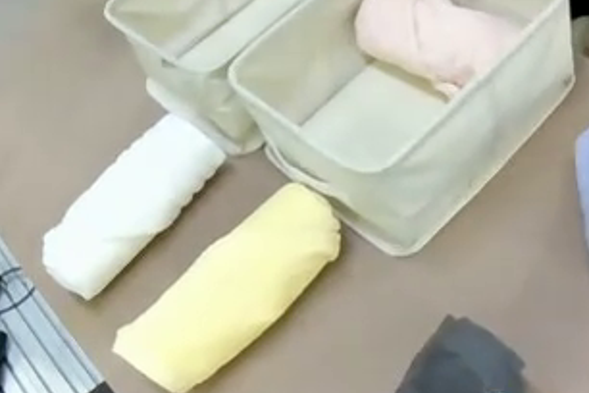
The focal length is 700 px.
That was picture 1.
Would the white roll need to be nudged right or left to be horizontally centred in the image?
Right.
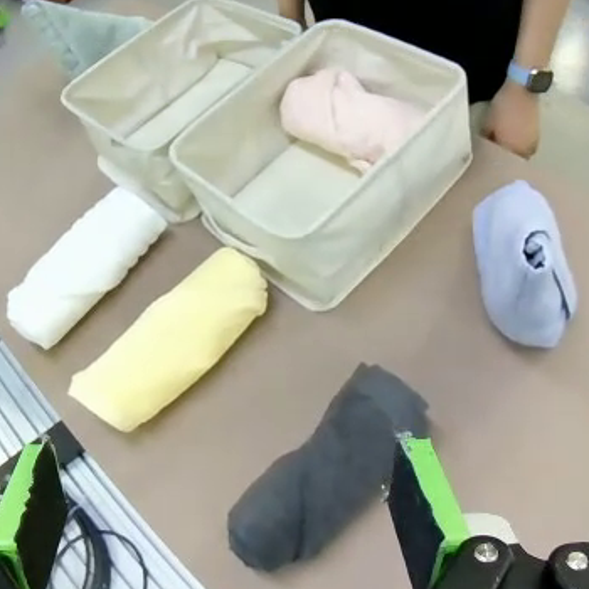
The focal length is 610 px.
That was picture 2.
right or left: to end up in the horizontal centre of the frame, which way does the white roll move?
Right.
